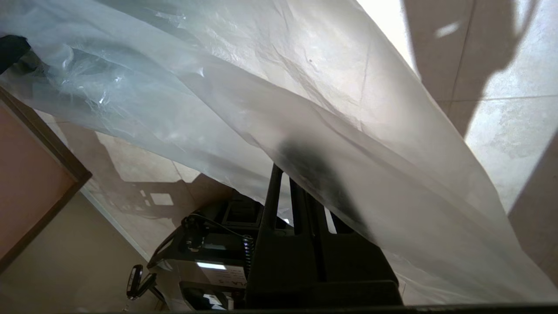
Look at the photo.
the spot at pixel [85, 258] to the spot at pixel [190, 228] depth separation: 35 cm.
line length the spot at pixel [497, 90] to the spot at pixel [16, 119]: 99 cm.
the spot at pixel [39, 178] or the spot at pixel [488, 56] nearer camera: The spot at pixel [488, 56].
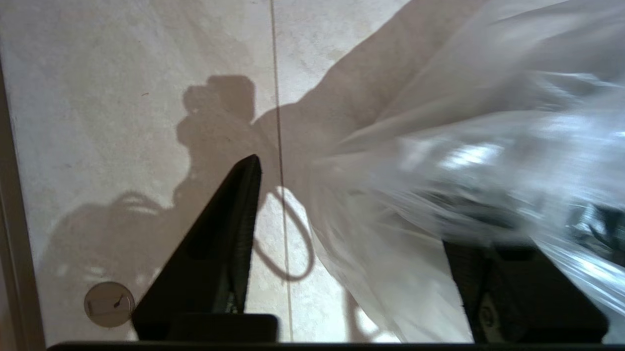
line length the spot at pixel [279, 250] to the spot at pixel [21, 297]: 30 cm.
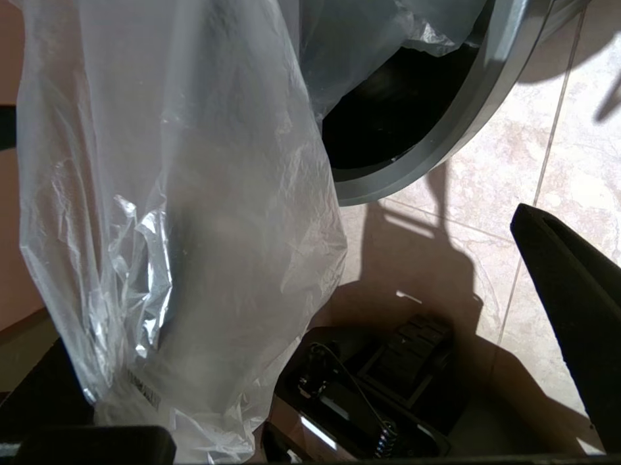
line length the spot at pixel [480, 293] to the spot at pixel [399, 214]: 15 cm.
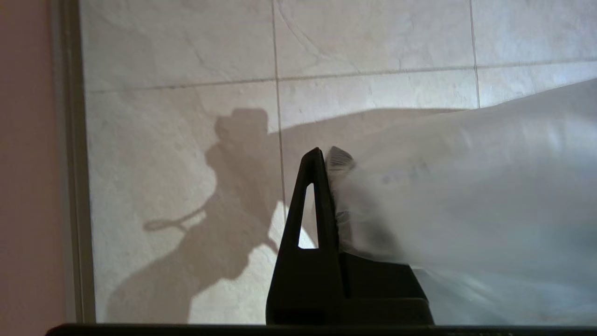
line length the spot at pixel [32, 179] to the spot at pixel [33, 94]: 12 cm.
